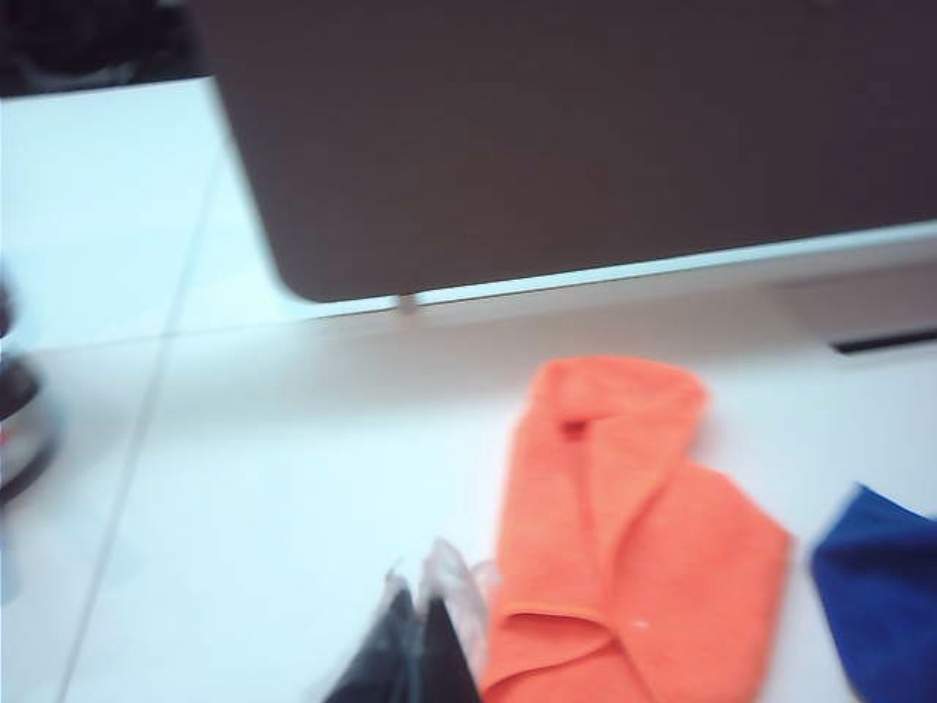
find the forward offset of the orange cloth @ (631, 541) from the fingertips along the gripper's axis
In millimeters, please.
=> Ignoring sideways offset, the orange cloth @ (631, 541) is ahead of the fingertips along the gripper's pointing direction by 208 mm.
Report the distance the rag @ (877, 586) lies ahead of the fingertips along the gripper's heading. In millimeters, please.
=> The approach depth from the fingertips to the rag @ (877, 586) is about 188 mm.
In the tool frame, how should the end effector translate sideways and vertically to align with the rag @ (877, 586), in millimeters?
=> The sideways and vertical offset from the gripper's axis to the rag @ (877, 586) is 219 mm to the right and 201 mm down.
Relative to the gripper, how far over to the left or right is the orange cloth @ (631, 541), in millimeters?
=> To line the gripper up with the orange cloth @ (631, 541), it needs to move 91 mm to the right.
